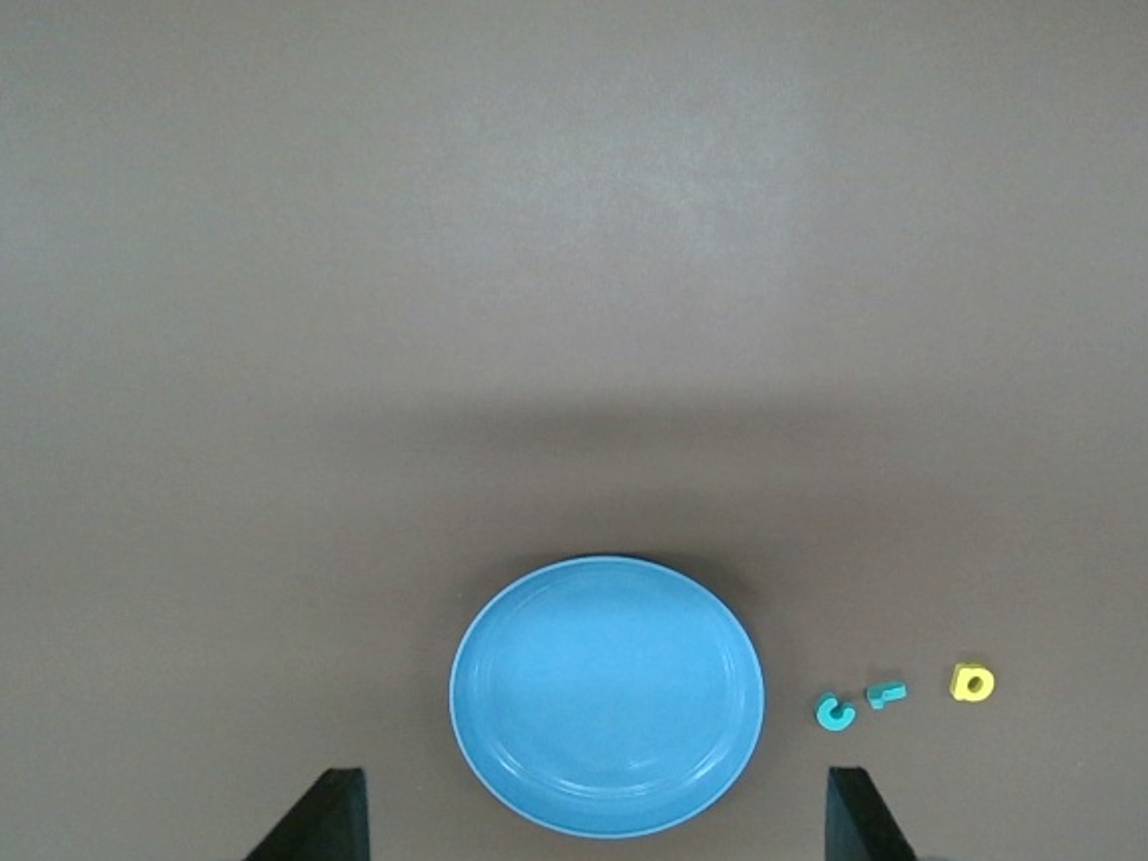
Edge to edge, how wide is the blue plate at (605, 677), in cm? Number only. 19.7
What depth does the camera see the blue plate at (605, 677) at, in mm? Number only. 507
